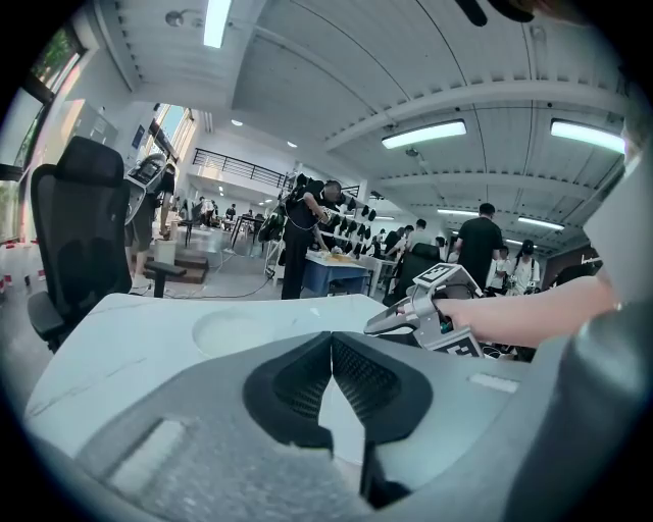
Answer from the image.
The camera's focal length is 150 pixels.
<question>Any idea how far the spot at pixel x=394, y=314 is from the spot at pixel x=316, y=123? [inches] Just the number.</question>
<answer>126.1</answer>
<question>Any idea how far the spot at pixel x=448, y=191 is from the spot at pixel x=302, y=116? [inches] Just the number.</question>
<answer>147.1</answer>
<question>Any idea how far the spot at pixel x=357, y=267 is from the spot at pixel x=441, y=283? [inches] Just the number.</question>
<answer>62.8</answer>
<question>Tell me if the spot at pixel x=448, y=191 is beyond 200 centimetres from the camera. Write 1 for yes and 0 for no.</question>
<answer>1</answer>
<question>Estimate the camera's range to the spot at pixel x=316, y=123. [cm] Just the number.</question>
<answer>224.7</answer>
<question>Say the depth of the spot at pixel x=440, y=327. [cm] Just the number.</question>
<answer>15.1</answer>
